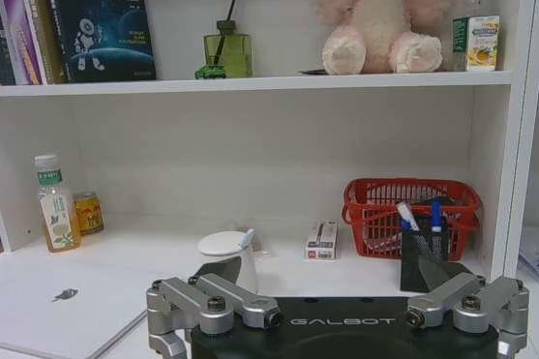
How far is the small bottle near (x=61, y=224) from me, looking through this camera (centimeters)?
78.7 cm
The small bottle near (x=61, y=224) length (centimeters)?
20.4 cm
